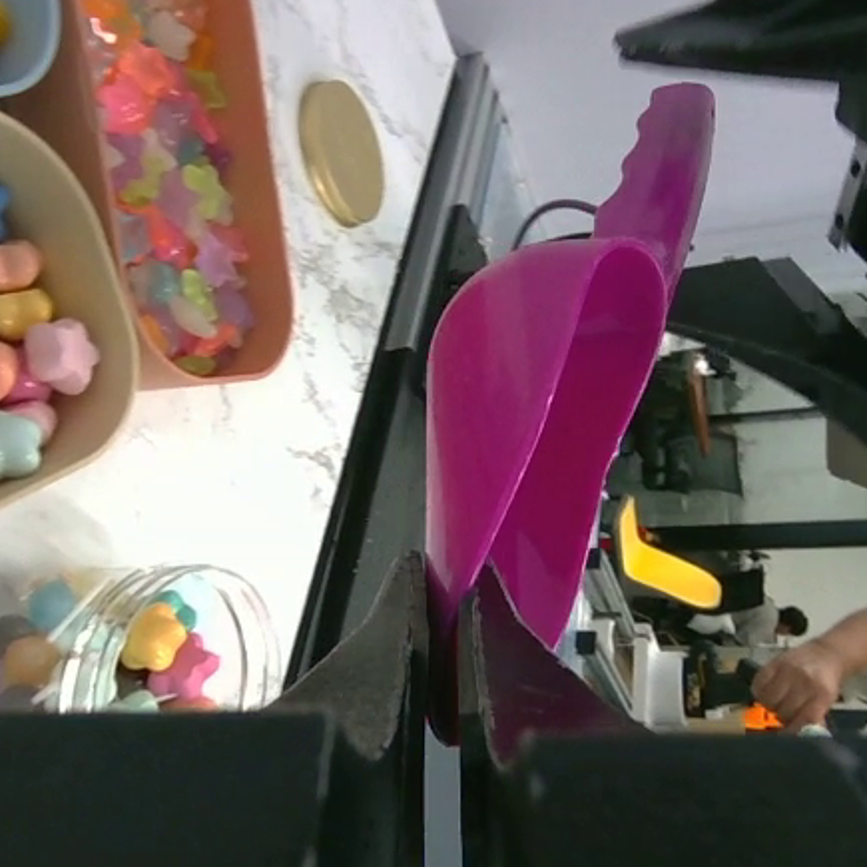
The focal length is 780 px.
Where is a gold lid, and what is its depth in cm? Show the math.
Position in the image: (337, 134)
Endpoints: (323, 81), (359, 224)
Apparent size = √((359 - 323)² + (224 - 81)²) = 147 px
Physical size ≈ 8.2 cm
Distance = focal length · physical size / apparent size = 780 · 8.2 / 147 = 43.5 cm
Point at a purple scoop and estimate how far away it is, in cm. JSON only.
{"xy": [547, 343], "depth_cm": 12.7}
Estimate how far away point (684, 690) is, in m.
1.130
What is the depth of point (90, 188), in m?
0.247
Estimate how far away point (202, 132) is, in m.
0.326
